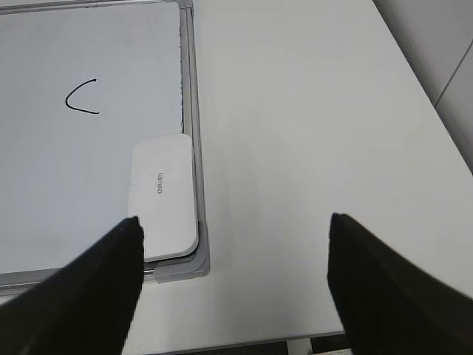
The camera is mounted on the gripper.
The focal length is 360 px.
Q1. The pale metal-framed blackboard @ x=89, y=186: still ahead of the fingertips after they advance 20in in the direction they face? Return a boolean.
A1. False

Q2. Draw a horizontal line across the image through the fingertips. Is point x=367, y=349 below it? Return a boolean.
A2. True.

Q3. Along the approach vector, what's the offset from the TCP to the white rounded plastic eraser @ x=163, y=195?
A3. Around 7.6in to go.

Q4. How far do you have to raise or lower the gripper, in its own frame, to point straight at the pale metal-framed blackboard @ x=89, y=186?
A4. The gripper's vertical error to the pale metal-framed blackboard @ x=89, y=186, expressed in its own frame, is 4.1in down.

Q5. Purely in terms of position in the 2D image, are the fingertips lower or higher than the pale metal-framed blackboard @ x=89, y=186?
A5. The fingertips are lower in the 2D image.

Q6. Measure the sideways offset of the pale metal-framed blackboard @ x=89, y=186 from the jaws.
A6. For the pale metal-framed blackboard @ x=89, y=186: 5.8in to the left.

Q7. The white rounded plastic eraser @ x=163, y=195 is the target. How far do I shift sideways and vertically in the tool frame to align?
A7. The alignment correction needed for the white rounded plastic eraser @ x=163, y=195 in the tool frame is 2.4in to the left and 3.6in down.

